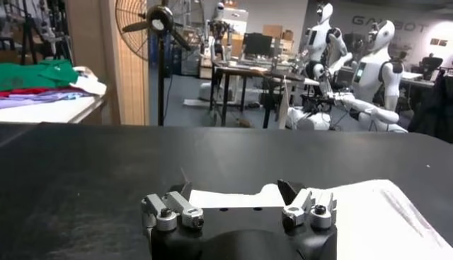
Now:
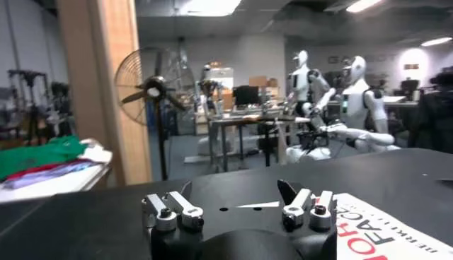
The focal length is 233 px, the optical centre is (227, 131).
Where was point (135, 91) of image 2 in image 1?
[138, 20]
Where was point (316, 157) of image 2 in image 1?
[316, 121]
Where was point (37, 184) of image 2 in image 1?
[22, 108]
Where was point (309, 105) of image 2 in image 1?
[321, 67]
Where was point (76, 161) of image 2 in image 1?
[67, 89]
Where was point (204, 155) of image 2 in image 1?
[204, 100]
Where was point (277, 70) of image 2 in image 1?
[295, 21]
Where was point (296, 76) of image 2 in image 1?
[314, 32]
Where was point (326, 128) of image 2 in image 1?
[334, 96]
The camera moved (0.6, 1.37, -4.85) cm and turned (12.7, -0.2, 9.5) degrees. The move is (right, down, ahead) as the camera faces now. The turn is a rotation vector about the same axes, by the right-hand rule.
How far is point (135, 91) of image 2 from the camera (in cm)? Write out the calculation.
Match in image 1: (138, 20)
Lens distortion: small
Corrected for the turn = (138, 20) rotated by (-12.7, 0.2, -9.5) degrees = (133, 93)
Shift in x = 133 - 135 = -2 px, too small to triangulate
Depth ≈ 161.9 cm
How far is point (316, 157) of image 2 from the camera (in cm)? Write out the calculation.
Match in image 1: (316, 121)
Lens distortion: small
Corrected for the turn = (316, 121) rotated by (-12.7, 0.2, -9.5) degrees = (319, 158)
Shift in x = 319 - 316 = 3 px, too small to triangulate
Depth ≈ 284.3 cm
